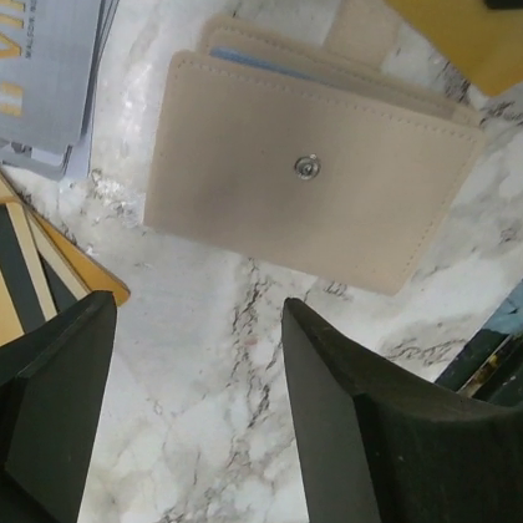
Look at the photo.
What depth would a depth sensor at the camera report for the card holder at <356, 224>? ~17.6 cm.
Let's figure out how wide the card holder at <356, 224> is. ~6.6 cm.
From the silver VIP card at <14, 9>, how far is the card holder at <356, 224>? ~13.9 cm.
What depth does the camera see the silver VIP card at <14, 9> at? ~16.3 cm.
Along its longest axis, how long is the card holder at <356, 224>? ~10.5 cm.
